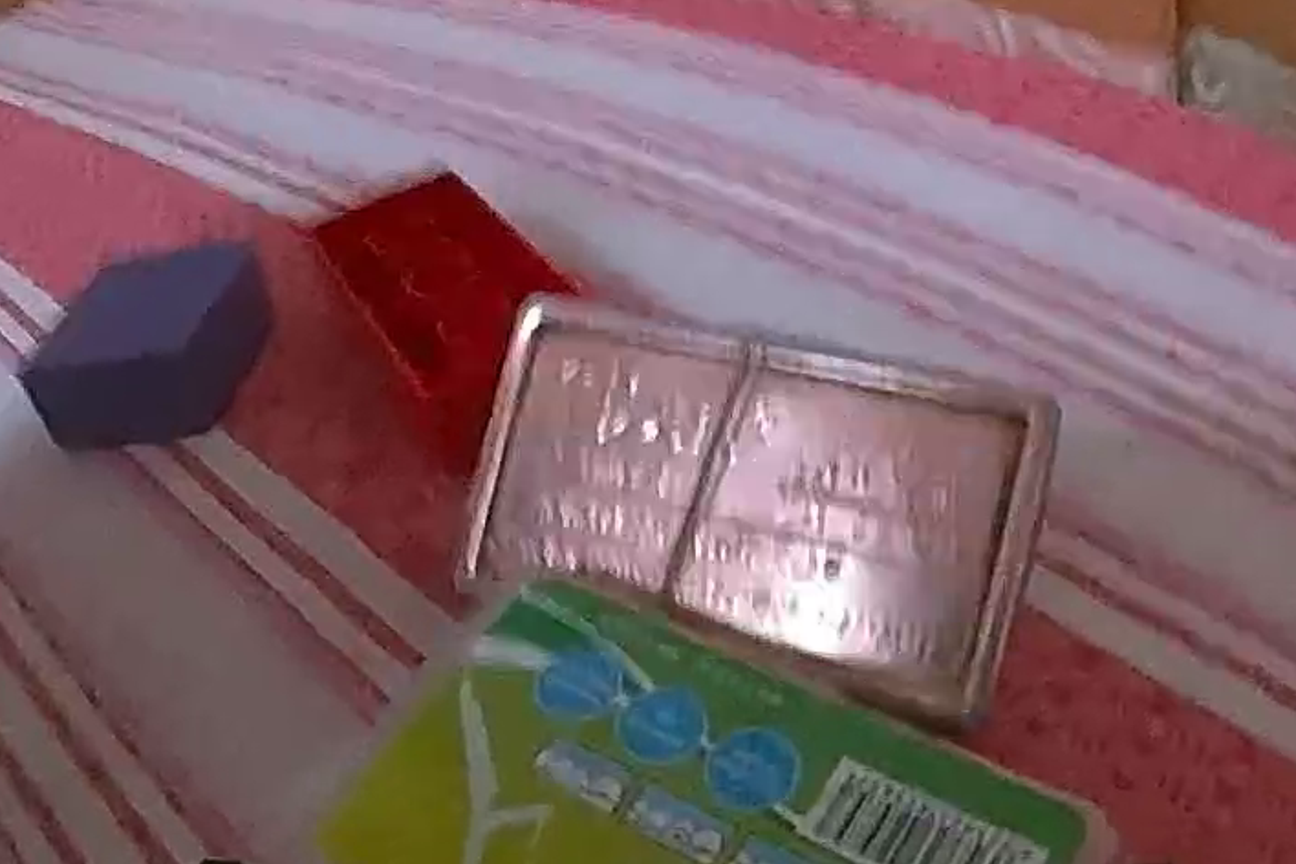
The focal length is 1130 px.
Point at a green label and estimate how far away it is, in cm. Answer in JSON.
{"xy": [707, 863], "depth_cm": 10.0}
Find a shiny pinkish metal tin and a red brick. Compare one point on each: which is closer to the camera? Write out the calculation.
Shiny pinkish metal tin: at (762, 515), depth ≈ 13.0 cm
Red brick: at (432, 277), depth ≈ 17.7 cm
Depths: 13.0 < 17.7
Closer: shiny pinkish metal tin
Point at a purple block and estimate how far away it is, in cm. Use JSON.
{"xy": [158, 341], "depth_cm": 17.7}
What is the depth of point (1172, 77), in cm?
24.9
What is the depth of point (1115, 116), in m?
0.240
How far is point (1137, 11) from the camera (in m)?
0.237
